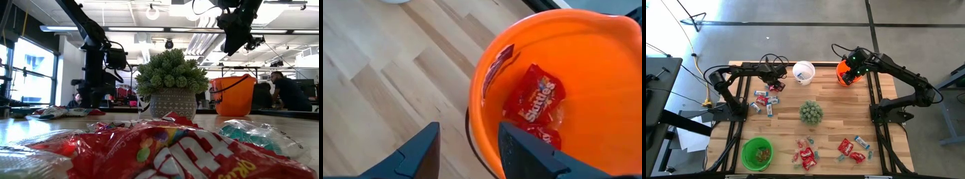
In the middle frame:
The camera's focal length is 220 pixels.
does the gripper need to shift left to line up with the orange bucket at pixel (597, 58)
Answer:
no
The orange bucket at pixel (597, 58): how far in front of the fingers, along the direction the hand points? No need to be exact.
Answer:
0.12 meters
